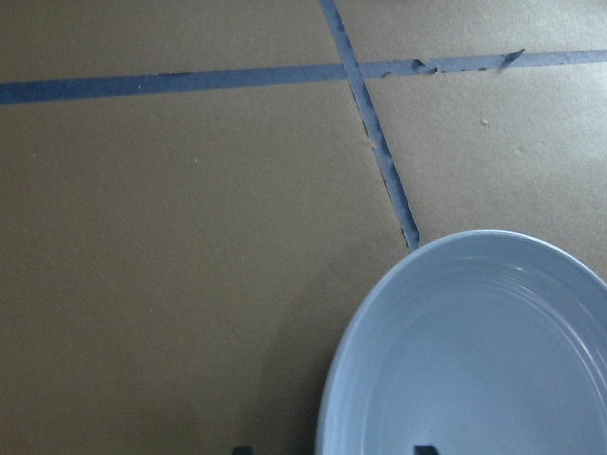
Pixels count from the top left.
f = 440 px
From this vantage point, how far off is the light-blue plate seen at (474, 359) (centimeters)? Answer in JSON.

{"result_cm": 21.2}

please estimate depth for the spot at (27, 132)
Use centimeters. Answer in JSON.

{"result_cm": 17.8}

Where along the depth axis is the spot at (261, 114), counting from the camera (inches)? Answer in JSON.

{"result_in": 8.5}

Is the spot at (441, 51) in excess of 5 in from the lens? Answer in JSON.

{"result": true}

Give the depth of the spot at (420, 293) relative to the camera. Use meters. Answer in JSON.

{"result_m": 0.206}

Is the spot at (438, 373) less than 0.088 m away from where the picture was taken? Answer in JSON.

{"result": false}

